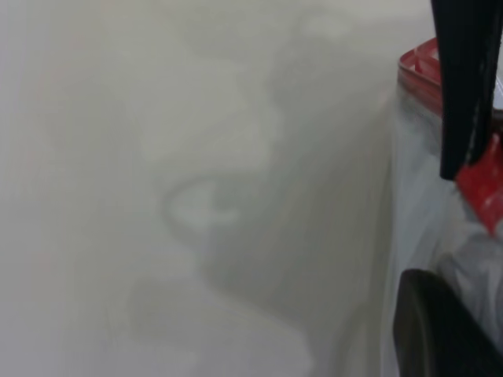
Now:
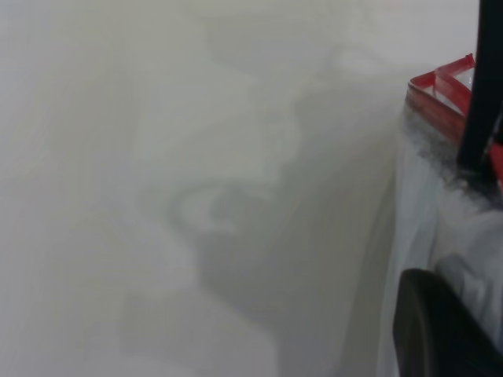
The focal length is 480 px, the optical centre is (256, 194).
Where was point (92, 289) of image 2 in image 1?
[89, 297]
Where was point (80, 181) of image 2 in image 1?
[64, 189]
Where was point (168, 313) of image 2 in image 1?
[167, 311]
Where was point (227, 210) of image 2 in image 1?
[215, 198]
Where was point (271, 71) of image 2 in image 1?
[245, 47]
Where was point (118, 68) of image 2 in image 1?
[88, 68]
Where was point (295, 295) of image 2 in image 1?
[293, 275]
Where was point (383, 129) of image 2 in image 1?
[366, 92]
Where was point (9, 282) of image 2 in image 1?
[7, 301]
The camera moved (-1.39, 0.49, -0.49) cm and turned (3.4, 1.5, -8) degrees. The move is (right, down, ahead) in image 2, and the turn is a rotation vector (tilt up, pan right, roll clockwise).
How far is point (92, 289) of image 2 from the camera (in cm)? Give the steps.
Same point in image 1: (89, 297)
Lens distortion: small
Without the rotation = (89, 297) rotated by (-3.4, -1.5, 8) degrees = (57, 302)
Parallax in x = 57 - 92 = -35 px
Pixels from centre = 57 - 256 = -199 px
Depth = (focal length · move right - pixels from centre · move ahead) / parallax = (480 · (-1.39) - (-199) · (-0.49)) / (-35) = (-667.2 - 97.51) / (-35) = -764.71 / (-35) = 21.8 cm
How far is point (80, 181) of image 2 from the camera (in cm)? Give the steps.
Same point in image 1: (64, 189)
Lens distortion: small
Without the rotation = (64, 189) rotated by (-3.4, -1.5, 8) degrees = (50, 190)
Parallax in x = 50 - 80 = -30 px
Pixels from centre = 50 - 256 = -206 px
Depth = (focal length · move right - pixels from centre · move ahead) / parallax = (480 · (-1.39) - (-206) · (-0.49)) / (-30) = (-667.2 - 100.94) / (-30) = -768.14 / (-30) = 25.6 cm
